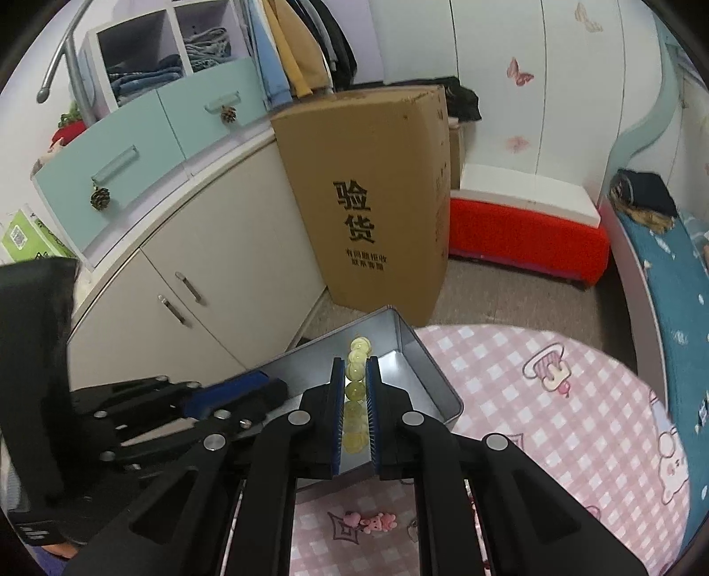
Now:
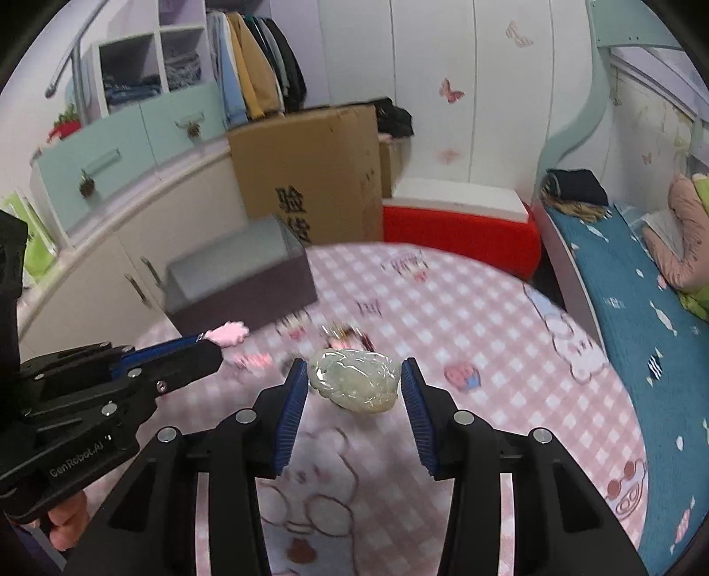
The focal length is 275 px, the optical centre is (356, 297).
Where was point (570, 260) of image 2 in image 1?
[642, 280]
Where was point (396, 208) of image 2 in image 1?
[465, 202]
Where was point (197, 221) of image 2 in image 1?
[241, 222]
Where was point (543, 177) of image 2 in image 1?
[613, 176]
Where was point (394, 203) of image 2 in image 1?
[462, 195]
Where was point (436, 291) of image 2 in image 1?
[579, 412]
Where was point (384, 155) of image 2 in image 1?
[453, 142]
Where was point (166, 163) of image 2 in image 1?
[198, 155]
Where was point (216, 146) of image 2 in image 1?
[257, 131]
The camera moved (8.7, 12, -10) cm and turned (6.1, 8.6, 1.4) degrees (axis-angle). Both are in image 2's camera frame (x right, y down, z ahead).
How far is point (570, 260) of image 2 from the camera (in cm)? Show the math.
Same point in image 1: (642, 280)
Lens distortion: too large to triangulate
Depth by eye ≈ 76.8 cm
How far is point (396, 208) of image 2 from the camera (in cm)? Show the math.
Same point in image 1: (465, 202)
Lens distortion: too large to triangulate
Depth by eye ≈ 117.1 cm
